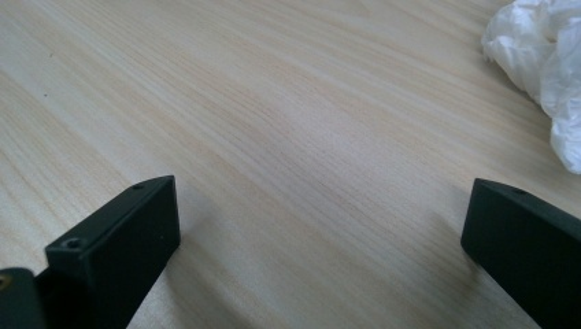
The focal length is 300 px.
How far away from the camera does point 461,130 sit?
0.115 metres

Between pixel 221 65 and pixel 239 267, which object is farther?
pixel 221 65

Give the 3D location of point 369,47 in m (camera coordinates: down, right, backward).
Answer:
(-0.054, 0.036, -0.136)

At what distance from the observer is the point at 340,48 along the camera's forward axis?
0.136 meters

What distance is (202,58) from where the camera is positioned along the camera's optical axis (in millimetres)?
132

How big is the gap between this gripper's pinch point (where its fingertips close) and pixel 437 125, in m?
0.054

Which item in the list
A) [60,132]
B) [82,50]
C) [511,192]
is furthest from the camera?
[82,50]

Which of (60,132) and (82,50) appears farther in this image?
(82,50)

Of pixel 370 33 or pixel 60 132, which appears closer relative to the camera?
pixel 60 132

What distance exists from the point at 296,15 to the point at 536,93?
107 mm

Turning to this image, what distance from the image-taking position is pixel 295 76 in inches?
5.03

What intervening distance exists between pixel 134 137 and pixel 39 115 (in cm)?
4.2

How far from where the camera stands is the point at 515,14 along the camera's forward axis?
0.370 feet

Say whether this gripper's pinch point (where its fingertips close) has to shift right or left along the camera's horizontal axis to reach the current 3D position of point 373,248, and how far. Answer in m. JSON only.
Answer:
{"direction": "right", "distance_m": 0.018}

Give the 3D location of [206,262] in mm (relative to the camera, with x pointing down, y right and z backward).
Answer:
(31, -26, -93)

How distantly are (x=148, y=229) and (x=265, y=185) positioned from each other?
47mm

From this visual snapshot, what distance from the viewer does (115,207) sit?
0.198ft

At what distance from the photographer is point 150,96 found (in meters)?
0.123

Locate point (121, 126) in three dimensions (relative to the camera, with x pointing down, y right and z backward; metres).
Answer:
(-0.015, -0.066, -0.116)

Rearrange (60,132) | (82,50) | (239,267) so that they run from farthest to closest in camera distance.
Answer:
1. (82,50)
2. (60,132)
3. (239,267)

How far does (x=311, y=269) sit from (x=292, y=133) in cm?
5.0

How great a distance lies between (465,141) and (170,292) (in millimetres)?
115

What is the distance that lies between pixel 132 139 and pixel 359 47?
105 millimetres

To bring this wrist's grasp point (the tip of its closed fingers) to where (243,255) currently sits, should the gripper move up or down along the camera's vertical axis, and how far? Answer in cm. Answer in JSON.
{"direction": "down", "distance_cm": 2.2}

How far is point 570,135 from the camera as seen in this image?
0.293 feet

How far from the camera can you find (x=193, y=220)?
99 millimetres

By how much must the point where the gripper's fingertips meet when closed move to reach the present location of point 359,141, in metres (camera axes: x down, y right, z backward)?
(-0.015, 0.018, -0.001)
